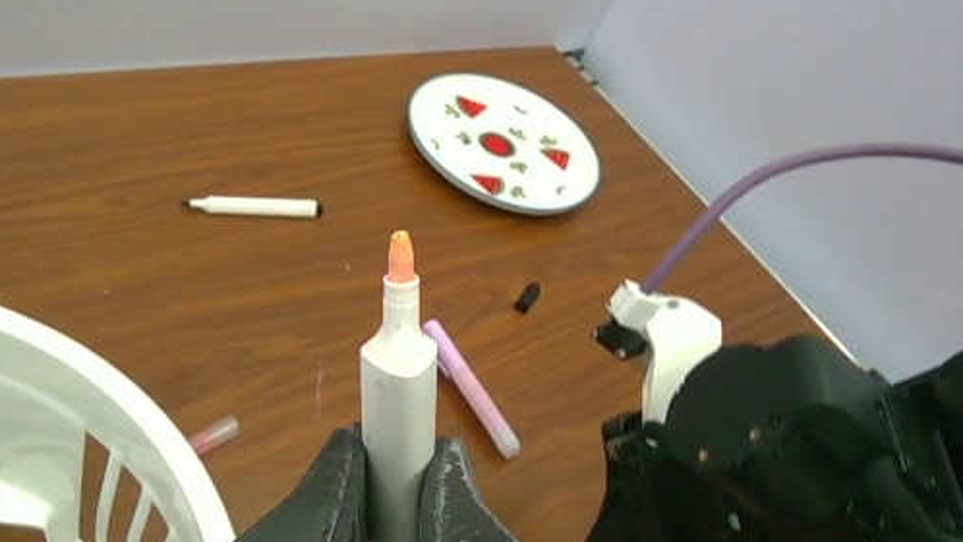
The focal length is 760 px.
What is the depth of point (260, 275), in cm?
56.9
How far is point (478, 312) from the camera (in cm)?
62.0
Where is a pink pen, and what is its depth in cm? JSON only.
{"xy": [470, 384], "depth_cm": 54.6}
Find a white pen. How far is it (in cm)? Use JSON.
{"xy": [397, 390], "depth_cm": 12.2}
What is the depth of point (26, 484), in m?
0.365
